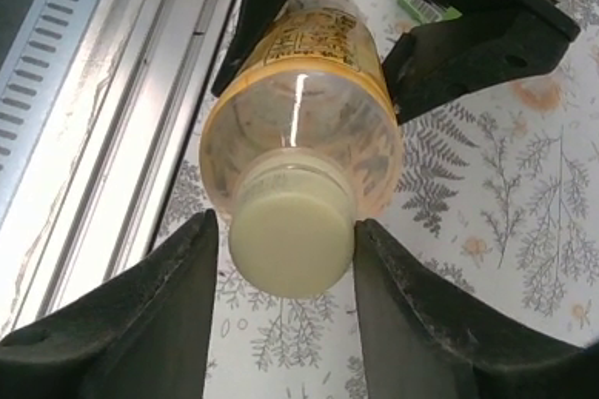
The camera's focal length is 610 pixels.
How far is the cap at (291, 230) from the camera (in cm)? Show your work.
Actual span ≈ 3.7 cm
Edges: (288, 296), (296, 150)
Span in pixels = sqrt((296 - 288)^2 + (296 - 150)^2) = 146 px
Distance = focal length * actual span / span in pixels = 610 * 3.7 / 146 = 15.5 cm
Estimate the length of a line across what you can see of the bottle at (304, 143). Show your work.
Actual span ≈ 5.9 cm
Edges: (224, 92), (390, 197)
Span in pixels = sqrt((390 - 224)^2 + (197 - 92)^2) = 196 px
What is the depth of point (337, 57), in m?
0.182
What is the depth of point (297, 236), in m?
0.143
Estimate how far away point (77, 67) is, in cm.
41.6
